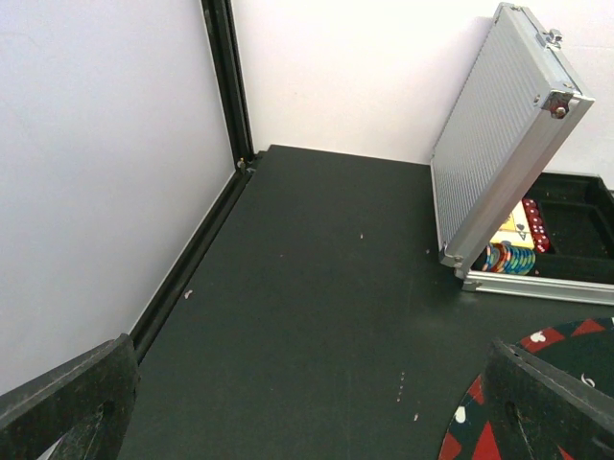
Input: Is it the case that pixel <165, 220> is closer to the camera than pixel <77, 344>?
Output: No.
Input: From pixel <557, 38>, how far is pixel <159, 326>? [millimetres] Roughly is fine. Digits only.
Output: 488
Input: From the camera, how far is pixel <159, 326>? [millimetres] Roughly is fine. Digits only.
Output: 428
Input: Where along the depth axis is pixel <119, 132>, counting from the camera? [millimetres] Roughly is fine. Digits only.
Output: 388
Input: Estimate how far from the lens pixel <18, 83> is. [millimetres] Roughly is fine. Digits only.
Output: 280
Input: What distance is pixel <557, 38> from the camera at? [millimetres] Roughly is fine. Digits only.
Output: 325
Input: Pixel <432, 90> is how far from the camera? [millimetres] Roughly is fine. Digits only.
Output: 514
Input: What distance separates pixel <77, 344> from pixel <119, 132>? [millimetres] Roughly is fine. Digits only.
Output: 221
